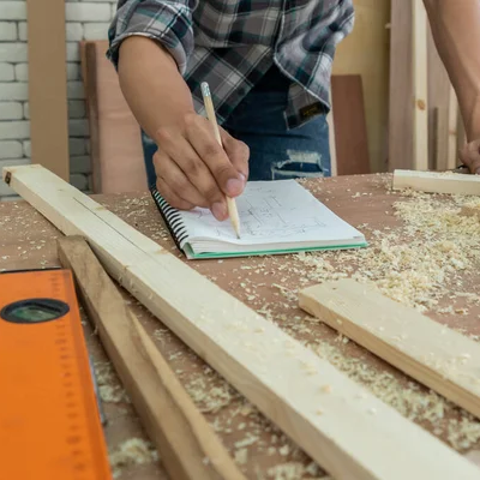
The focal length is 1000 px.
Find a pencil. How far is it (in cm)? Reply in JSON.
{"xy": [219, 139], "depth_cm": 101.9}
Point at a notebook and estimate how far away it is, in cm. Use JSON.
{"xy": [262, 223], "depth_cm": 102.1}
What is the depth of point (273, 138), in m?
1.32
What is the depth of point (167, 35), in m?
1.10
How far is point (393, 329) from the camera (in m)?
0.83
